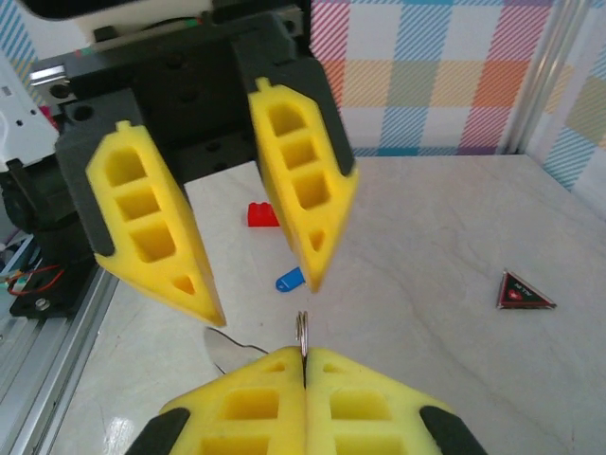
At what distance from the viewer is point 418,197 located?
61.1 centimetres

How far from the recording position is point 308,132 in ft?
0.379

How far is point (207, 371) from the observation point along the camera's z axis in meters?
0.365

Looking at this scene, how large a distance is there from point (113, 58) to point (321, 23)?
0.583 metres

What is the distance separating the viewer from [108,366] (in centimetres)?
36.6

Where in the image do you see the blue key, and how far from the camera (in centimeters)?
[291,279], 45.4 centimeters

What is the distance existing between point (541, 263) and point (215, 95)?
20.11 inches

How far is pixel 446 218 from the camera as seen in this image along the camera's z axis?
1.864 feet

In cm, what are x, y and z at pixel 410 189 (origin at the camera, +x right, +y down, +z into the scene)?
(18.9, -6.7, 62.9)

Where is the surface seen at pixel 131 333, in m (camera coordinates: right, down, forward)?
(-0.180, 0.112, 0.397)

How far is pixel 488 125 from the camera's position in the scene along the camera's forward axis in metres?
0.766

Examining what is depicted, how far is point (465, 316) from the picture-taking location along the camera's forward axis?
42.3 centimetres

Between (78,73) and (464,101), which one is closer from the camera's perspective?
(78,73)

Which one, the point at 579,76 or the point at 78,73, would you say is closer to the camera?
the point at 78,73

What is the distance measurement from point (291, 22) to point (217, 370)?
324 millimetres

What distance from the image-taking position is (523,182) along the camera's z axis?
0.657m

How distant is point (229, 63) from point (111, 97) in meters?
0.041

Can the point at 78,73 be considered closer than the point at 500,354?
Yes
